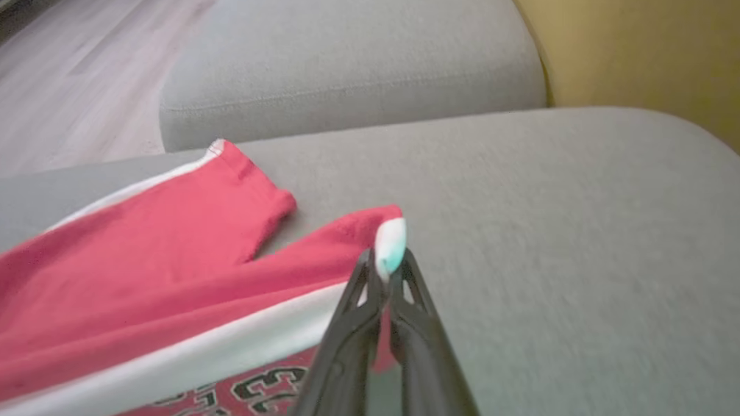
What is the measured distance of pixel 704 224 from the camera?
233 millimetres

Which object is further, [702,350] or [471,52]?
[471,52]

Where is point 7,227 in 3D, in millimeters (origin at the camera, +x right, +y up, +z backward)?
(-330, -17, -328)

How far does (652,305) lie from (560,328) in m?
0.058

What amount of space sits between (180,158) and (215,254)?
6.67 inches

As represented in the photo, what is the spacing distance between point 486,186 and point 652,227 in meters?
0.113

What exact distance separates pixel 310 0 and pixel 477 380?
598 millimetres

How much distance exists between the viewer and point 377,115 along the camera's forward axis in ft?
1.590

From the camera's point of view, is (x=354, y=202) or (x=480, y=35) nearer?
(x=354, y=202)

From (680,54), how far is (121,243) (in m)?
0.555

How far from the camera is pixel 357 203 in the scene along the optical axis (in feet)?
0.917

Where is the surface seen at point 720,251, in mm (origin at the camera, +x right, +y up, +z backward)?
(225, -28, -218)

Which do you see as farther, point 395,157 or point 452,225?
point 395,157

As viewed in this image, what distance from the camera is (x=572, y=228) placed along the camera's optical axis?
23.9 centimetres

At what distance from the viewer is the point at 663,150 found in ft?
0.954

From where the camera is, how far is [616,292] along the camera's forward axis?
205 millimetres

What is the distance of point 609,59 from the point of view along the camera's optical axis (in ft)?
1.313

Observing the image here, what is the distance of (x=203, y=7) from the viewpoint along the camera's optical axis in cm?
171.8

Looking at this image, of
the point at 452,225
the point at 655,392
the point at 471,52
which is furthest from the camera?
the point at 471,52

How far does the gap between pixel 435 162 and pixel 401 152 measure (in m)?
0.034

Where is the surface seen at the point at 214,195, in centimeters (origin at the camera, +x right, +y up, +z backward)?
(-12.7, 1.0, -30.0)

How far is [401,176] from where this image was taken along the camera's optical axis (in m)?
0.298

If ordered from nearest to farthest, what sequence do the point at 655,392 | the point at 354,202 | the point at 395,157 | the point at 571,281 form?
the point at 655,392, the point at 571,281, the point at 354,202, the point at 395,157
